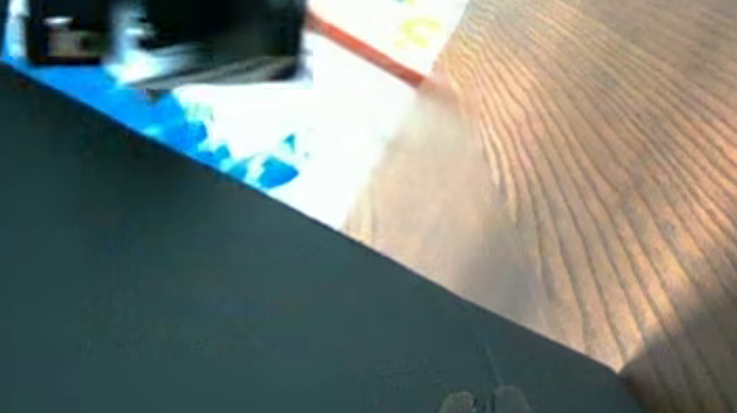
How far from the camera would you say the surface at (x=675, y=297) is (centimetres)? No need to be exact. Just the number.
27
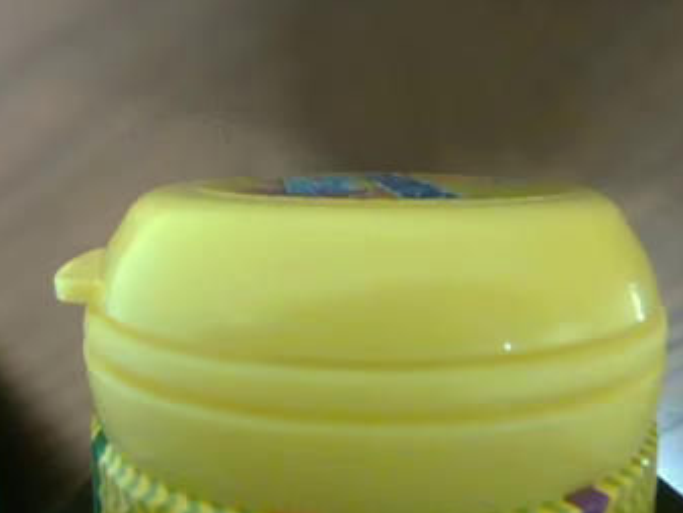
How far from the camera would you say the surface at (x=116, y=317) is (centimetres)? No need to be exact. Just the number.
6
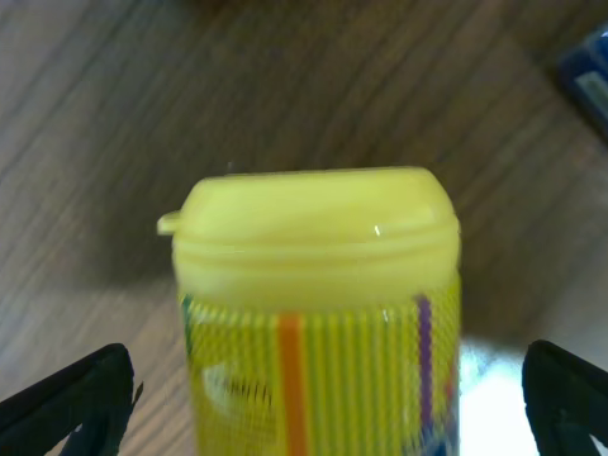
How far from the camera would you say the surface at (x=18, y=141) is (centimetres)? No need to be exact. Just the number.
13
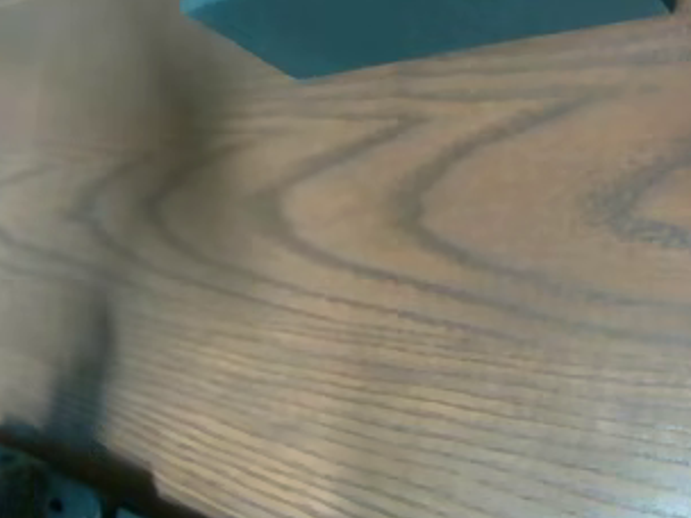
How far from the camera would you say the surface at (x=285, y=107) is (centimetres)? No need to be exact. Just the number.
40
